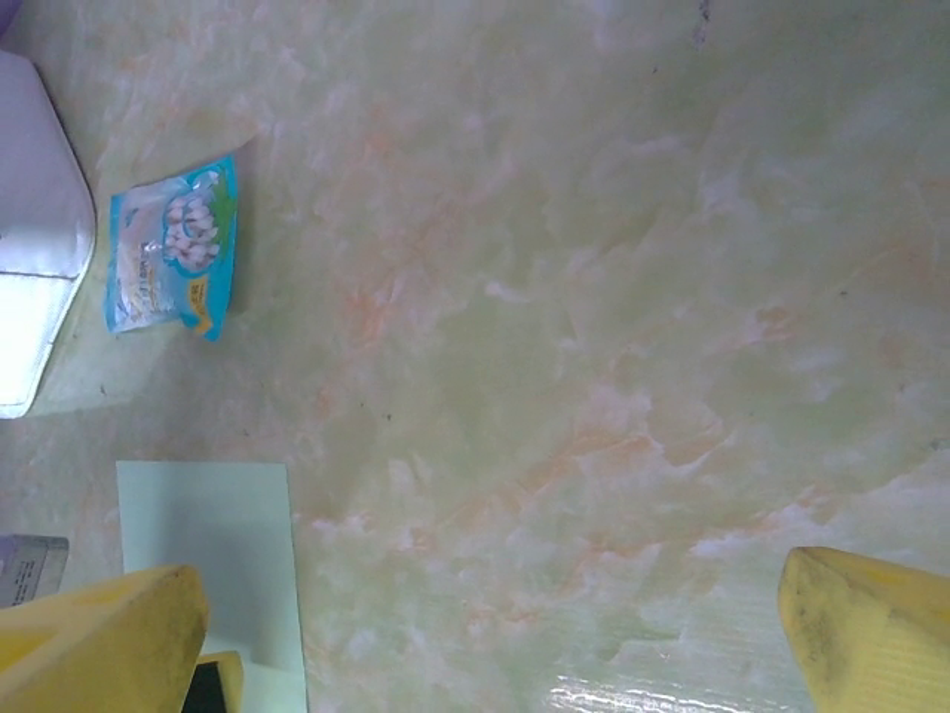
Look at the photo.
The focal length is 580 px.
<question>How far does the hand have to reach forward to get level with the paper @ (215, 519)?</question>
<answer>19 centimeters</answer>
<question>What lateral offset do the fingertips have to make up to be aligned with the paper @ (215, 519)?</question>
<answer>Left 15 centimeters</answer>
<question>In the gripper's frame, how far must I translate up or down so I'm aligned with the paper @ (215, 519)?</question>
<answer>Down 15 centimeters</answer>
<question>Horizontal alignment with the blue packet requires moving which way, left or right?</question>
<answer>Left</answer>
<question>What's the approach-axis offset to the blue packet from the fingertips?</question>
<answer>24 centimeters</answer>
